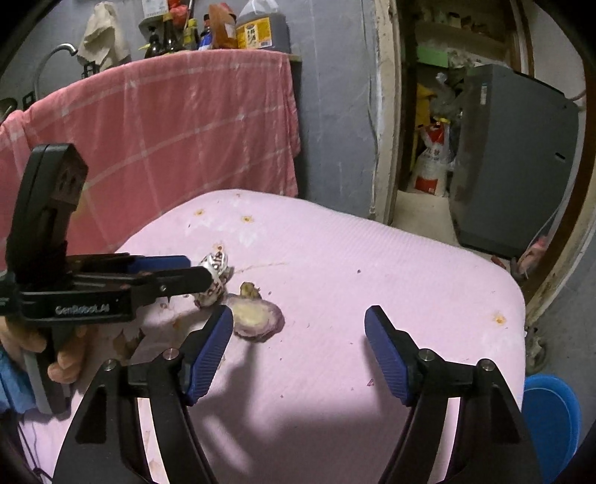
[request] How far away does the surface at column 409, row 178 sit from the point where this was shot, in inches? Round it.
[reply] 52 inches.
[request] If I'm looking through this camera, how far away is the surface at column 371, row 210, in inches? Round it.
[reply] 26 inches.
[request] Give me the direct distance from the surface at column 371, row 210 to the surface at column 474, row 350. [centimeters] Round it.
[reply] 59 centimeters.
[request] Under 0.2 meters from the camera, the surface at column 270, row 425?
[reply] Yes.
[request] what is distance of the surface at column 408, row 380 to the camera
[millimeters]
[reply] 61 millimeters.
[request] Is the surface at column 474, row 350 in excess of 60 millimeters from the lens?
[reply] Yes.
